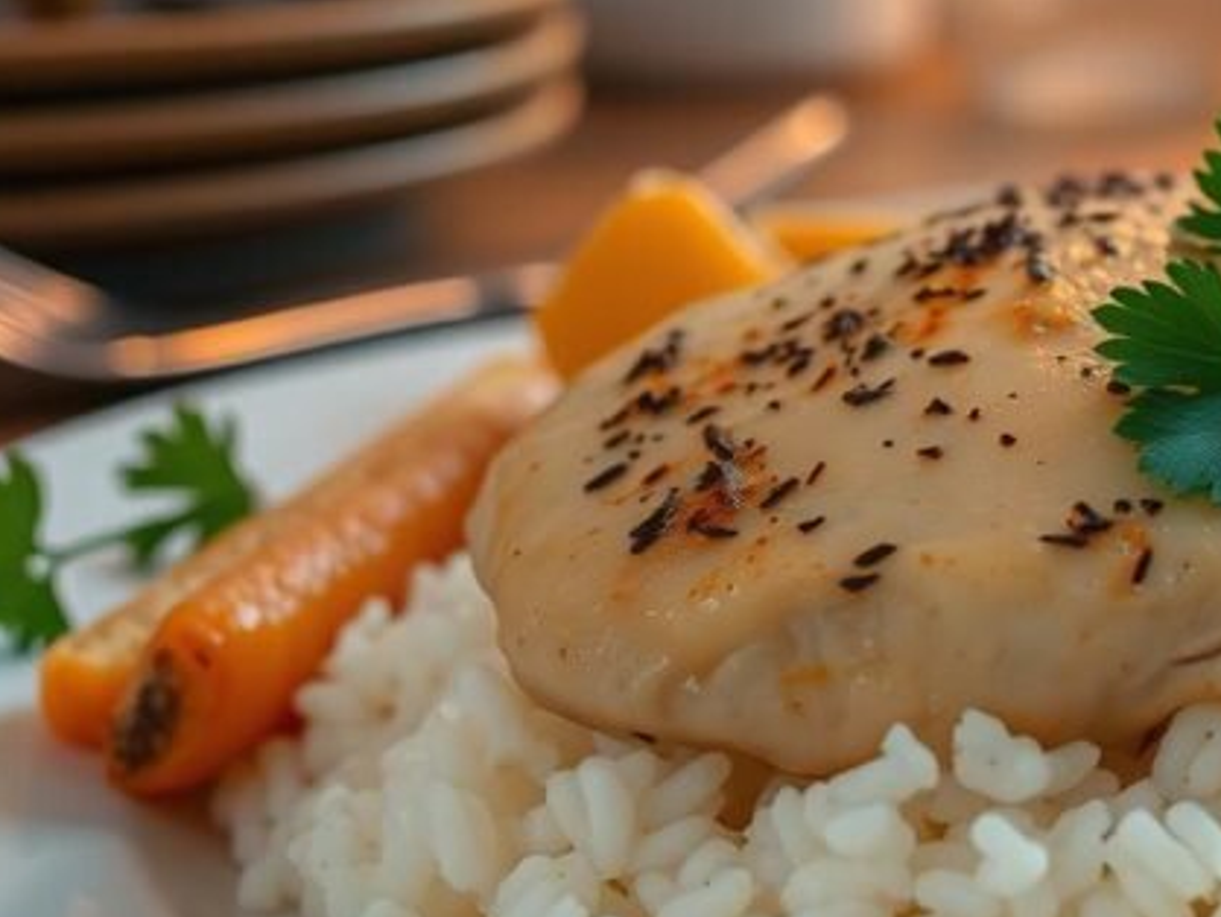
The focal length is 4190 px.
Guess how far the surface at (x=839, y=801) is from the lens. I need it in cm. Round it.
37

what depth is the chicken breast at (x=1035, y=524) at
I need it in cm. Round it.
38

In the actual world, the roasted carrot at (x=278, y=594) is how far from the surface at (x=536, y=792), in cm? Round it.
5

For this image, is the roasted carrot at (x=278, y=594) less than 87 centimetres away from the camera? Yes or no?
Yes.

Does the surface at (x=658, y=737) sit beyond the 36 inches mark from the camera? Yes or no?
No.

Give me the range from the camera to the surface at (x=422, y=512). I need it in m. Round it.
0.46

